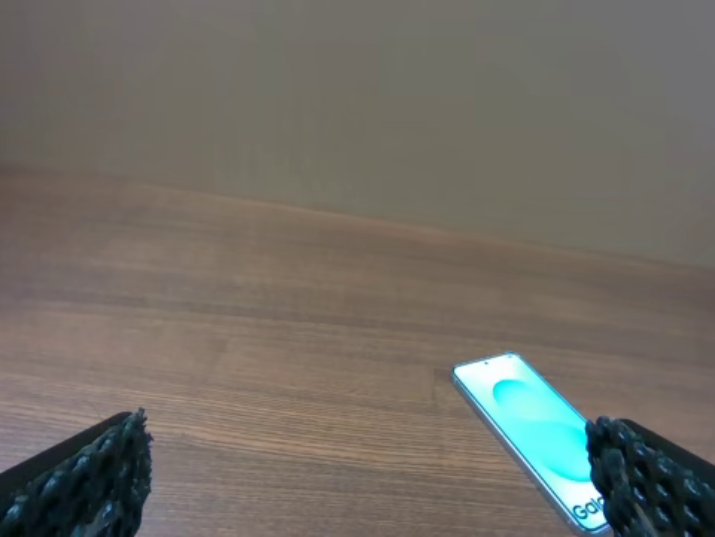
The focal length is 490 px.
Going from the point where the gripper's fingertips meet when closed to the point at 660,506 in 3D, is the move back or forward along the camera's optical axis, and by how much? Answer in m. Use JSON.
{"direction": "back", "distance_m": 0.020}

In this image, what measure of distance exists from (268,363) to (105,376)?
108 mm

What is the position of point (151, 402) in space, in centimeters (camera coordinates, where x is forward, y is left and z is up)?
(31.6, 13.2, -8.6)

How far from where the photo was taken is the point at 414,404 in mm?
343

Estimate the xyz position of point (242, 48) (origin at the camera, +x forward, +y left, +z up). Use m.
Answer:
(0.529, 0.124, 0.239)

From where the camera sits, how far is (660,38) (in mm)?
503

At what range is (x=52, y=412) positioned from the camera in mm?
298

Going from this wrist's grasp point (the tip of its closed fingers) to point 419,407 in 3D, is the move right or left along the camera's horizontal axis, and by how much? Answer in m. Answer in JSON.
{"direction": "right", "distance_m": 0.041}

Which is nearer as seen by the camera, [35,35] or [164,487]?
[164,487]

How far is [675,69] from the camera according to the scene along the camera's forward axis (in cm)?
51.7

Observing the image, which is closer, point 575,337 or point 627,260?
point 575,337

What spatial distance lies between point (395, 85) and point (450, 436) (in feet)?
1.265

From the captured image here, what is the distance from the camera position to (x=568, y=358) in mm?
416

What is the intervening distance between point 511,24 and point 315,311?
0.365 metres

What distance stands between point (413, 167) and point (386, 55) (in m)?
0.130

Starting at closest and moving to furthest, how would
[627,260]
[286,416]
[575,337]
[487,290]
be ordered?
[286,416]
[575,337]
[487,290]
[627,260]

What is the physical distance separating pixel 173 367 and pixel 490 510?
0.753ft

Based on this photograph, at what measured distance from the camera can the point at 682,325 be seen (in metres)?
0.493

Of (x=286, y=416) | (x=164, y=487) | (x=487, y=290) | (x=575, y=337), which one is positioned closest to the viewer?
(x=164, y=487)

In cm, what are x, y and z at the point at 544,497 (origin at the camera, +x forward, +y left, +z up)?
(29.0, -11.5, -14.1)

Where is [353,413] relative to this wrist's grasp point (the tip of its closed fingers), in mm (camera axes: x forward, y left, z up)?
(234, 6, -65)

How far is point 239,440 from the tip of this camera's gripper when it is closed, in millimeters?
228

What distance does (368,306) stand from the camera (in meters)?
0.444

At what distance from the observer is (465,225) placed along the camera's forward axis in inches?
24.49

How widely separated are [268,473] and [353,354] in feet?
0.409

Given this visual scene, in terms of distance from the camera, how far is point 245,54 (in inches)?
20.97

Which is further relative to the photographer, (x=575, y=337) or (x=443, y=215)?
(x=443, y=215)
